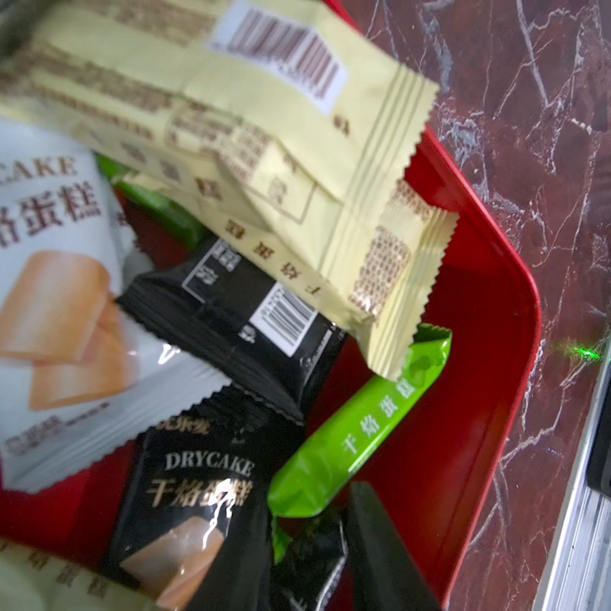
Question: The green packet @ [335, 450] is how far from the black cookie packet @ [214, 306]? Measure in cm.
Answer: 4.9cm

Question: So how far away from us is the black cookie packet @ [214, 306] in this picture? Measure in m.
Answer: 0.085m

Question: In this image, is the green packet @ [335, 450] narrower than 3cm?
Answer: yes

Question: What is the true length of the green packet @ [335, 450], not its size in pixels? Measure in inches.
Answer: 2.9in

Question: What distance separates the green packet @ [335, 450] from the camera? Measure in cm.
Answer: 9.4cm

